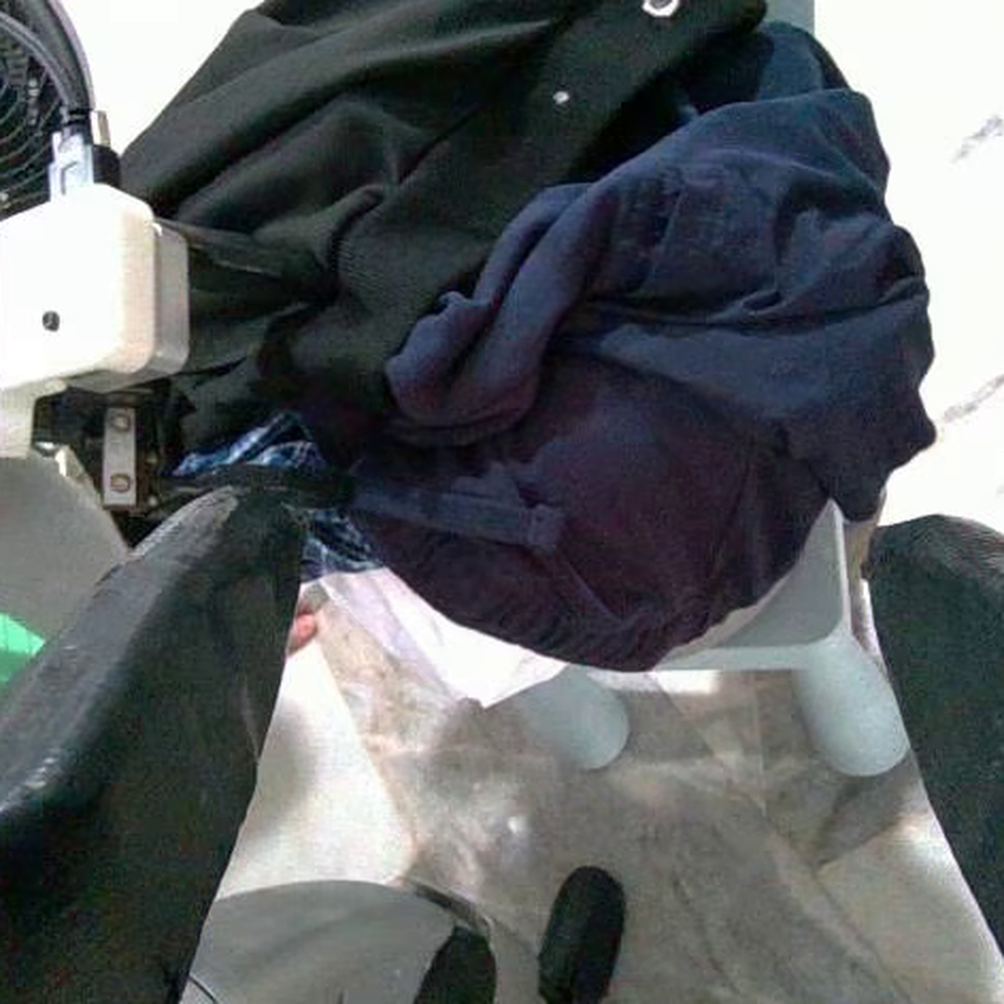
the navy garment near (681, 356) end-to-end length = 9.4 inches.
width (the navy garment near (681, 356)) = 6.6 inches.
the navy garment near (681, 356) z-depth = 11.4 inches.
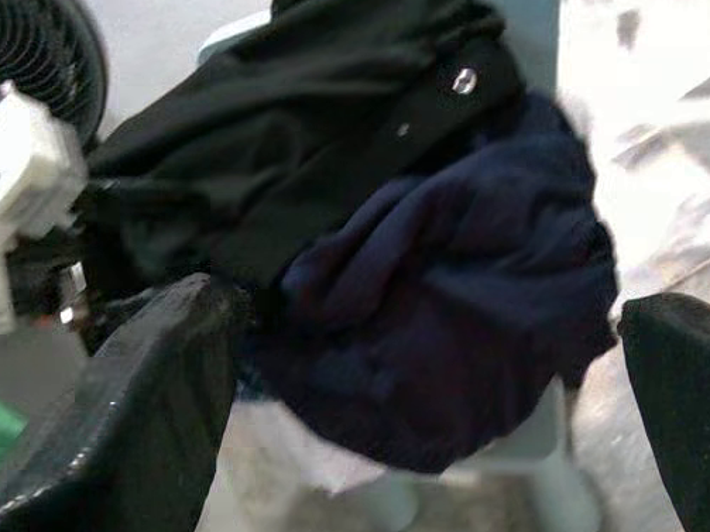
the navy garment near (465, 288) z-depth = 12.8 inches.
